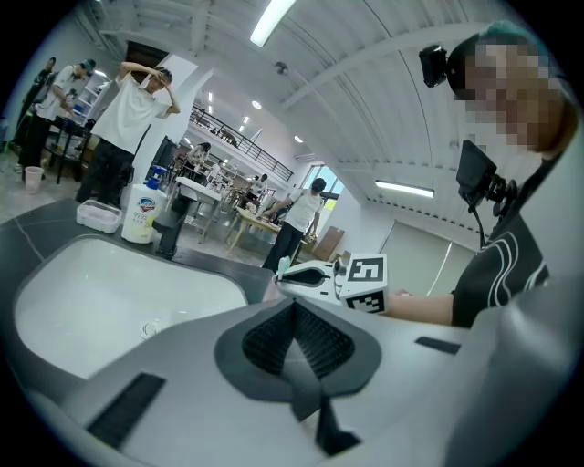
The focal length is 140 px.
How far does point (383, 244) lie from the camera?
341.3cm

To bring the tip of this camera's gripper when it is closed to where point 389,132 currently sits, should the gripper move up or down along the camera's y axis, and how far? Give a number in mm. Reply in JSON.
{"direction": "up", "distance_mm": 1496}

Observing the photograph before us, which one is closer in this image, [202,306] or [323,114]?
[202,306]

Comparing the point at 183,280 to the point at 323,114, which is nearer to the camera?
the point at 183,280

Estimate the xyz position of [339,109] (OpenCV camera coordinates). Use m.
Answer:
(0.696, -1.809, 1.565)

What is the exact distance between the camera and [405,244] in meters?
3.016

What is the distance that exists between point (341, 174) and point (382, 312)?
3.574 metres

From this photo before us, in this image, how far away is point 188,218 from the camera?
6.104ft

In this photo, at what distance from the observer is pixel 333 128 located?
2.034 m

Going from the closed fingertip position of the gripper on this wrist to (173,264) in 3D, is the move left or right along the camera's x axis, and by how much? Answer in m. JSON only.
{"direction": "left", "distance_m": 0.309}

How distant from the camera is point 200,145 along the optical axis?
2381mm

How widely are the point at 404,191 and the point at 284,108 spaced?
8.293ft

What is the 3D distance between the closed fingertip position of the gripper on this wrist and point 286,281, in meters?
0.133

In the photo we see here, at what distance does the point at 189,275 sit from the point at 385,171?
3.200m

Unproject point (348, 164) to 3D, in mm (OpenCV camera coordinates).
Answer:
(1261, -1546, 2816)

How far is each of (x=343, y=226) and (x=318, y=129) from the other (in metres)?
3.025

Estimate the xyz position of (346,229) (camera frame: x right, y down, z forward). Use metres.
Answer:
(1.749, -0.104, 4.305)

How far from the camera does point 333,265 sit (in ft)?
0.803

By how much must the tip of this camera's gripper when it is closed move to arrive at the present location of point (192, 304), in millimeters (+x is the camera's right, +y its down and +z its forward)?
(-210, 92, 115)

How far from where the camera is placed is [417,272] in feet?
8.618

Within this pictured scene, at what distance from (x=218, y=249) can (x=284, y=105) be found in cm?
258.1

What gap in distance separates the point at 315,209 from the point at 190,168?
277.6 centimetres

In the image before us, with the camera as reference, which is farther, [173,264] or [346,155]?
[346,155]

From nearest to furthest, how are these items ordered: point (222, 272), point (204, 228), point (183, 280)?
point (183, 280), point (222, 272), point (204, 228)

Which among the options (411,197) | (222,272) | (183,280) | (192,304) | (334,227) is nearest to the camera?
(192,304)

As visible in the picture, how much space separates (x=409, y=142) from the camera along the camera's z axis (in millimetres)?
1402

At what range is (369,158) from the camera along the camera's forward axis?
2.293 m
